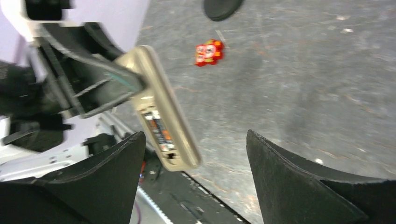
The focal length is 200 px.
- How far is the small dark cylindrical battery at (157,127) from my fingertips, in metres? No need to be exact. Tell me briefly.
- I'd put it at 0.06 m.
